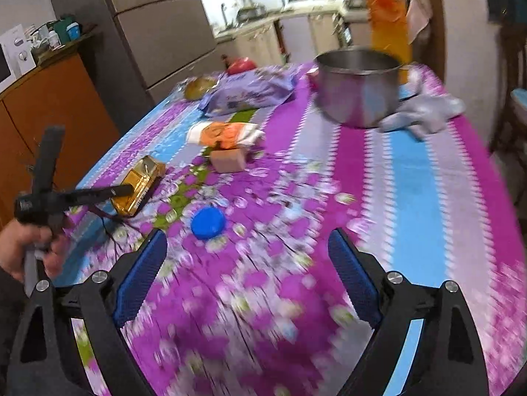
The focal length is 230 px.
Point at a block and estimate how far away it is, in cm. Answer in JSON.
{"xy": [228, 159], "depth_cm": 28.7}
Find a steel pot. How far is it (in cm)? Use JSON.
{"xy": [358, 89], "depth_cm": 25.9}
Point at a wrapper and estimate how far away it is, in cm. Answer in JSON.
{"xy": [225, 134], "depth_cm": 28.8}
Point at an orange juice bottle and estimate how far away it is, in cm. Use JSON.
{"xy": [386, 12], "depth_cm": 28.1}
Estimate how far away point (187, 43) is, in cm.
93.5
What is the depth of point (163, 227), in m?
0.257
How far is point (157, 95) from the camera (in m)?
0.849
